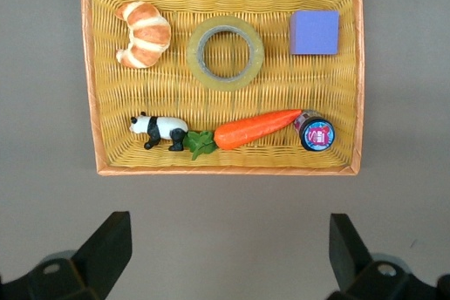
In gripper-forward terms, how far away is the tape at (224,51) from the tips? 388 mm or so.
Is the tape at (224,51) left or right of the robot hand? Left, I think.
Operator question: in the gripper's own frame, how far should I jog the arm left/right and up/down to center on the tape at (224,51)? Move 33 mm left and 115 mm up.
